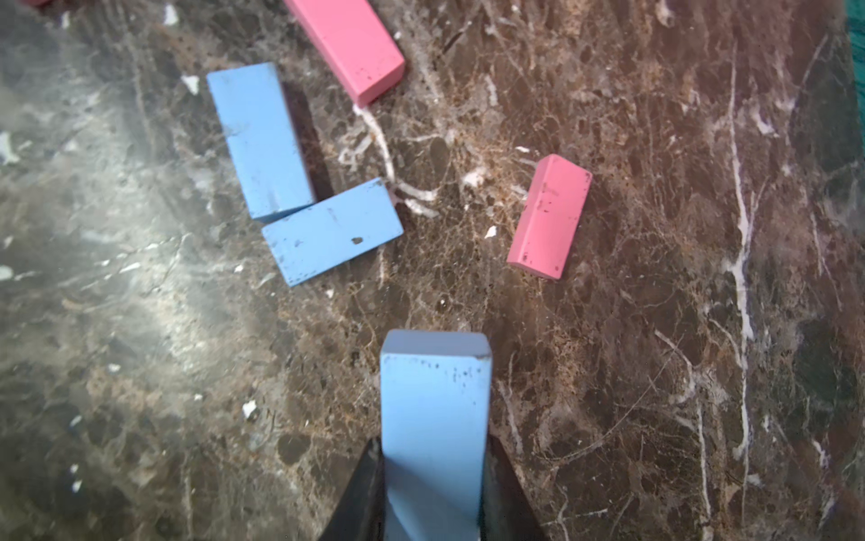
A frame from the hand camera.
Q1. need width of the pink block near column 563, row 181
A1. 0.03 meters.

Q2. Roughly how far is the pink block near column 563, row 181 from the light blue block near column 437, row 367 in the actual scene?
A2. 0.14 meters.

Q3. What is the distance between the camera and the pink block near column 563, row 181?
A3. 0.17 meters.

